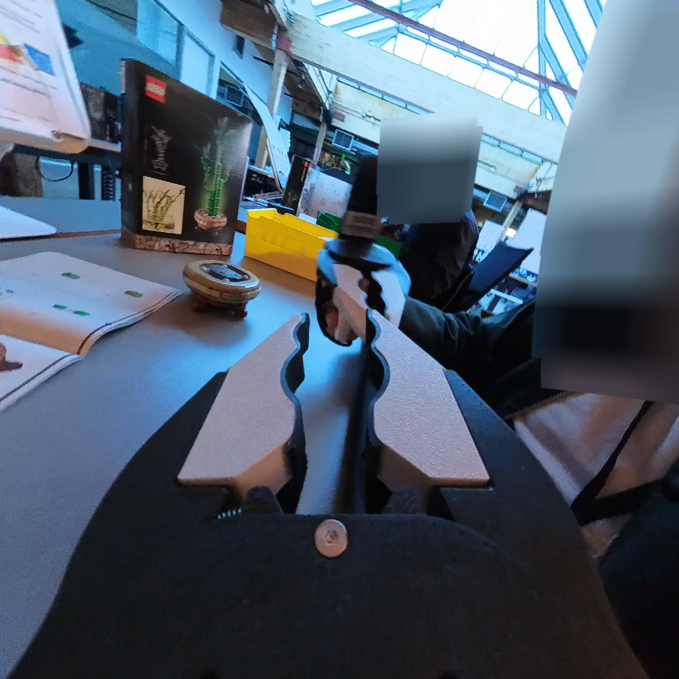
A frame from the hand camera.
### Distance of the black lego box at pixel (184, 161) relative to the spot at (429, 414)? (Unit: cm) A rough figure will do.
60 centimetres.

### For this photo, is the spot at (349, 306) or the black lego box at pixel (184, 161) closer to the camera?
The spot at (349, 306).

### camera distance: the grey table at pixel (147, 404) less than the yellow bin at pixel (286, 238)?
Yes.

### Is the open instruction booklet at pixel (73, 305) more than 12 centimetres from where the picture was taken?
Yes.

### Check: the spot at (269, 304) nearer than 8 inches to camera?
No.

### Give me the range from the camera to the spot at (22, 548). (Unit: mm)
142 millimetres.

